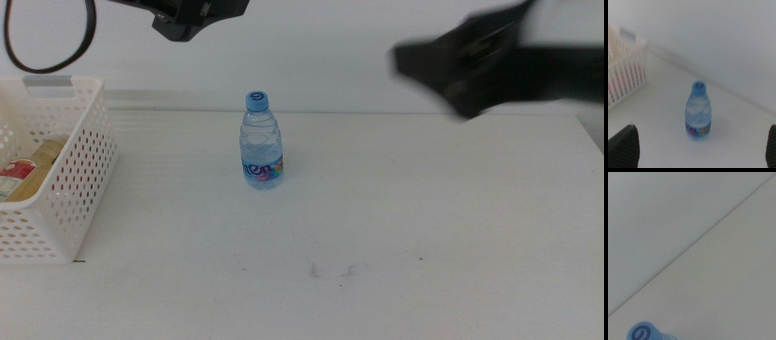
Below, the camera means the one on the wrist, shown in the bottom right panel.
How much distance lies between the point at 638,175 and the point at 713,321, point to point?
(A) 13 centimeters
(B) 22 centimeters
(C) 7 centimeters
-> B
From where the camera is, is the point at 640,229 the more distant one compared to the point at 758,194?
(A) No
(B) Yes
-> A
Need depth of the point at 713,321 from the camera.
(A) 9 centimeters
(B) 32 centimeters
(C) 17 centimeters
(D) 60 centimeters
-> D
Estimate the distance from the camera to the point at 688,335.
(A) 196 centimeters
(B) 34 centimeters
(C) 109 centimeters
(D) 60 centimeters
-> D
